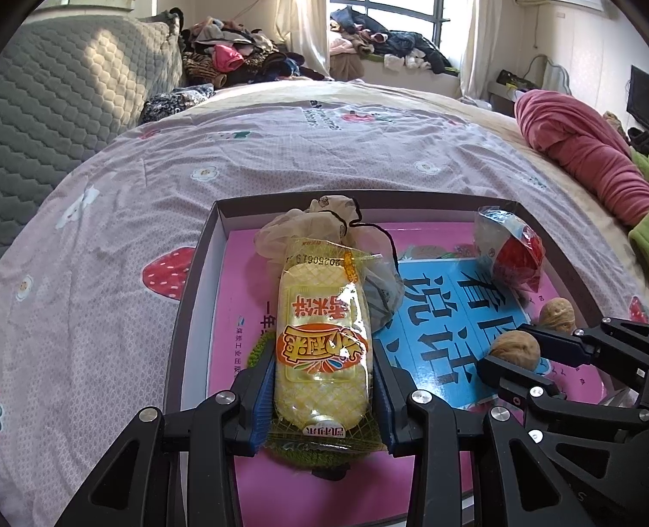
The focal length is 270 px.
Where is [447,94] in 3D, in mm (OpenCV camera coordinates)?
(1267, -1781, 2137)

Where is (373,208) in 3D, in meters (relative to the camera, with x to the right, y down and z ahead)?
(0.042, -0.047, 0.222)

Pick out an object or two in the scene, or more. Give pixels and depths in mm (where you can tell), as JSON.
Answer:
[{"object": "walnut", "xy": [514, 349], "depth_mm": 119}, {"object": "bedspread", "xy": [115, 225], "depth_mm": 221}, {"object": "white drawstring pouch", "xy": [313, 225], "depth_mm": 151}, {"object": "grey quilted headboard", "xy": [51, 105]}, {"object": "shallow box", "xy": [201, 259], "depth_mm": 162}, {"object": "clear bag", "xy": [512, 255]}]

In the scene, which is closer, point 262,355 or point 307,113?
point 262,355

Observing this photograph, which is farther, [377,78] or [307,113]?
[377,78]

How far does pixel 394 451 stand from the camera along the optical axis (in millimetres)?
62

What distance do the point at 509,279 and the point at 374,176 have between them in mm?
183

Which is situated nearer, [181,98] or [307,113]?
[307,113]

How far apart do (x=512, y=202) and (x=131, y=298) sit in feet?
1.207

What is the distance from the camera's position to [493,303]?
171mm

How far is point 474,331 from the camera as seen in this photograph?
0.154m

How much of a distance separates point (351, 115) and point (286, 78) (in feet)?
3.873

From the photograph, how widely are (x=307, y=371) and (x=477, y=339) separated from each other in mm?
121

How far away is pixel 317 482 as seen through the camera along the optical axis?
93 mm

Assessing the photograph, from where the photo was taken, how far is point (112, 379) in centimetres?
11.6

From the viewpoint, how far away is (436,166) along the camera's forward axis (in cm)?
31.4

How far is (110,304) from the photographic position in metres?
0.155

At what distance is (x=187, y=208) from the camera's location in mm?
236
